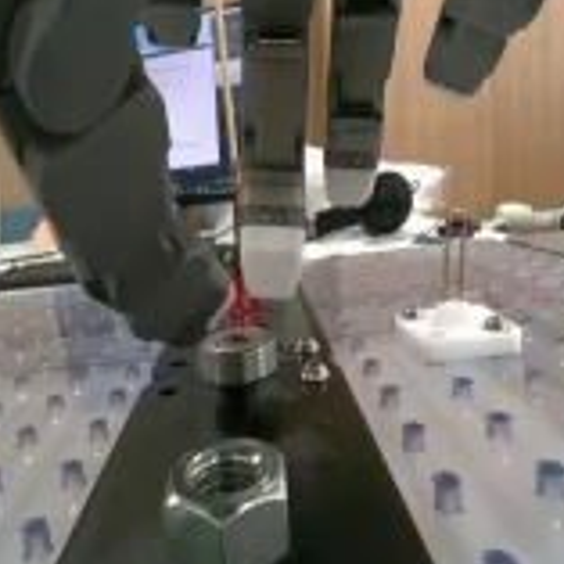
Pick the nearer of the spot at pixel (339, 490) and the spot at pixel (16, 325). the spot at pixel (339, 490)
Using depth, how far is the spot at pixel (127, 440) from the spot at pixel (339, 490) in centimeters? 6.2 centimetres
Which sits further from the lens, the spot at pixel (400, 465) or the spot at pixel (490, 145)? the spot at pixel (490, 145)
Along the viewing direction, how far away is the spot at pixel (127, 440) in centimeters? 13.7 centimetres
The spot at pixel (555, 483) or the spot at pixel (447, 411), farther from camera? the spot at pixel (447, 411)
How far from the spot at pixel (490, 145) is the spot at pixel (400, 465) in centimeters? 274.7 centimetres
